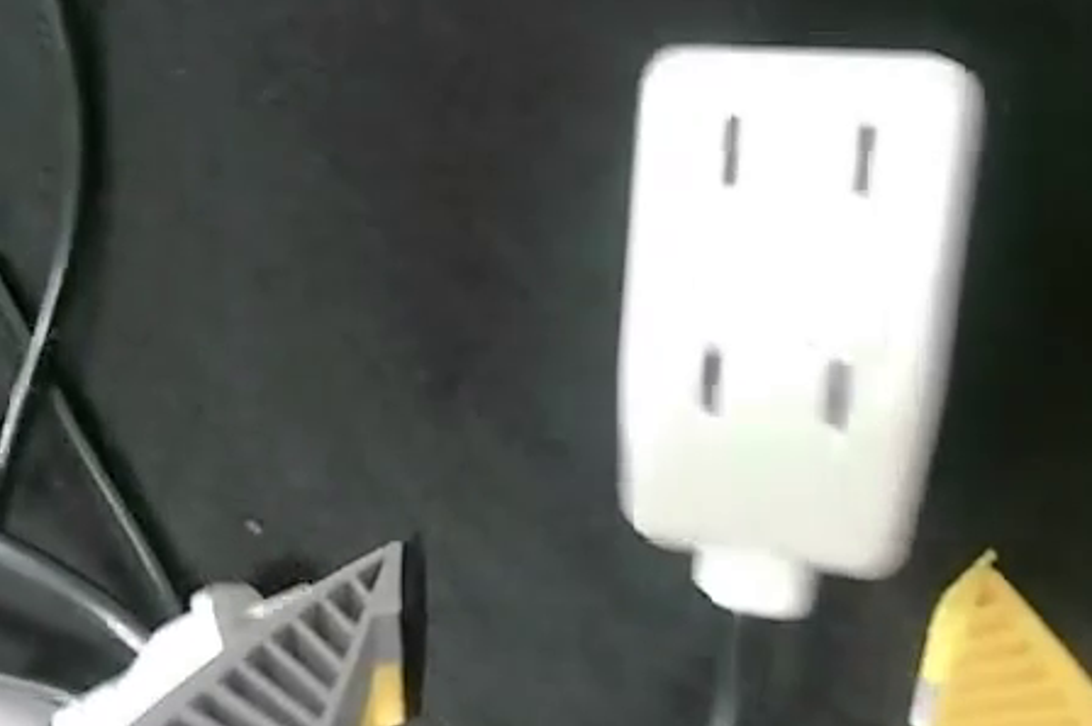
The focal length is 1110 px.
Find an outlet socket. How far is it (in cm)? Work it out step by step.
Position in the image: (800, 305)
Endpoints: (768, 617), (815, 49)
Apparent size = sqrt((815 - 768)^2 + (617 - 49)^2) = 570 px
Actual size ≈ 5.9 cm
Distance = focal length * actual size / apparent size = 1110 * 5.9 / 570 = 11.5 cm
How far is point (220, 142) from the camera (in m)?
0.175
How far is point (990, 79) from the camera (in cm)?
11.9
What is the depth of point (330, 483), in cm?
17.5
